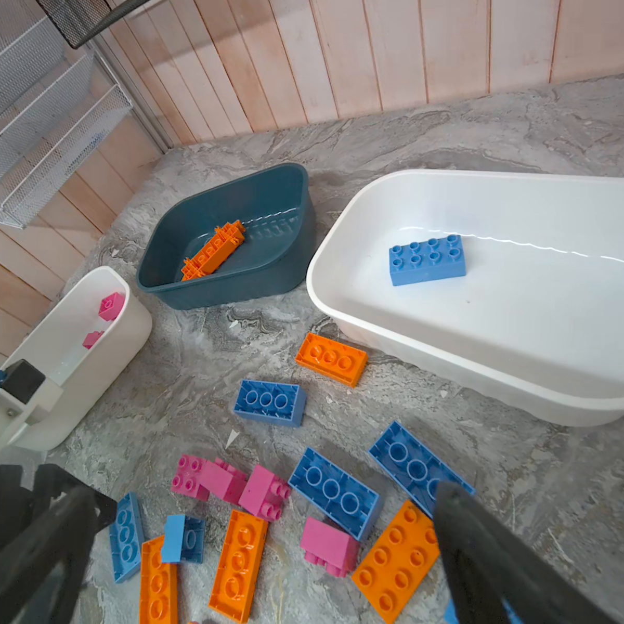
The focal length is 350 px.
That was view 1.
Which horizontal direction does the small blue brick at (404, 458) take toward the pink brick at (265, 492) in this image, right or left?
left
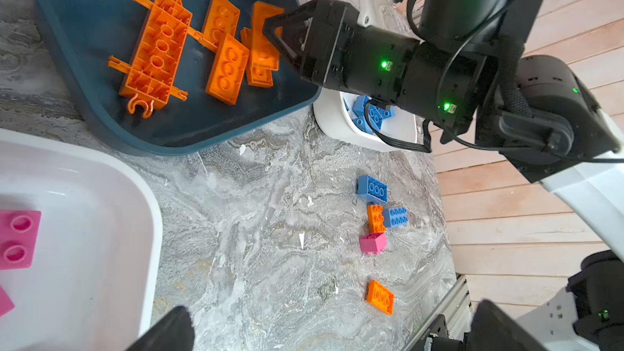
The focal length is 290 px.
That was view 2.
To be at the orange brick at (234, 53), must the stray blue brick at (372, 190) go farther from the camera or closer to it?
closer
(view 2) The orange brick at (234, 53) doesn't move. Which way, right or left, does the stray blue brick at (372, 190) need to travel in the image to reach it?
left
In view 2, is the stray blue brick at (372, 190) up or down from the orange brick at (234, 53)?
down
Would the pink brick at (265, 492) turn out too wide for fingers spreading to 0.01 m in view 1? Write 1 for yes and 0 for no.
1
